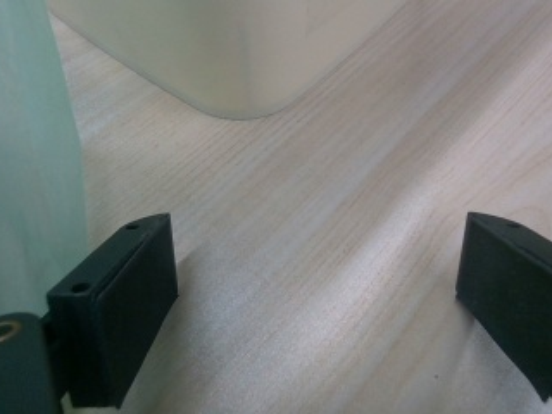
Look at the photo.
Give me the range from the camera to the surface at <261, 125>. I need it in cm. 13.3 cm.
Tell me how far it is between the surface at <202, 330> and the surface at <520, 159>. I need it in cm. Best guess: 11.6 cm.
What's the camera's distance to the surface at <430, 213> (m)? Approximately 0.115 m.
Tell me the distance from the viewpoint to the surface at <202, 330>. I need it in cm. 9.9 cm or so.
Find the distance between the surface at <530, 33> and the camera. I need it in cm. 15.7 cm, roughly.
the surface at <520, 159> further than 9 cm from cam Yes
